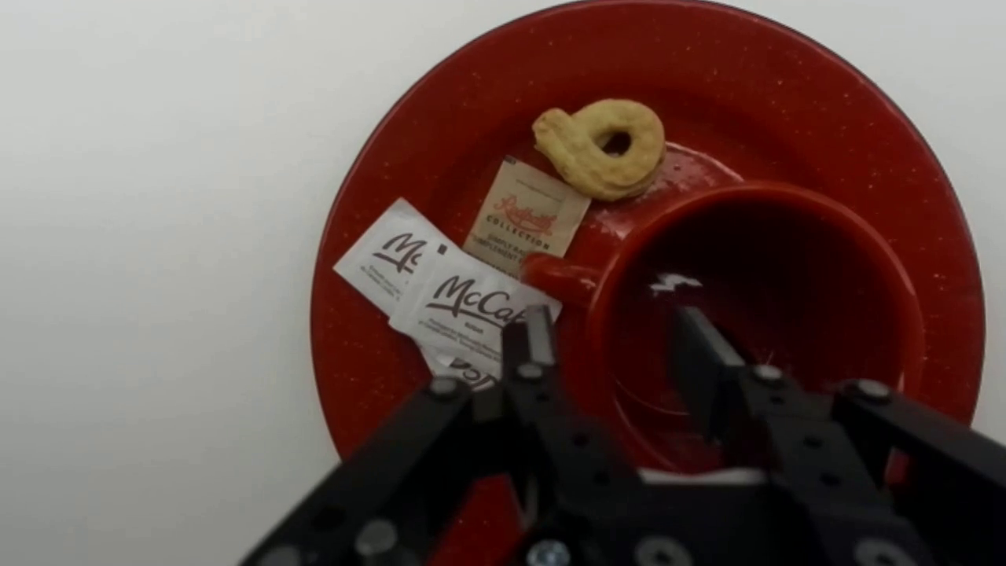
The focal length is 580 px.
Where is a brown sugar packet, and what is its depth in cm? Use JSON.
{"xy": [527, 211], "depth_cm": 24.6}
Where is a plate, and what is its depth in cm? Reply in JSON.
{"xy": [440, 130], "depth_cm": 24.6}
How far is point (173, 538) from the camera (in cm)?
26.6
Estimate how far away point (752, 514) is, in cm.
8.9
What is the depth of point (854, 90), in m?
0.216
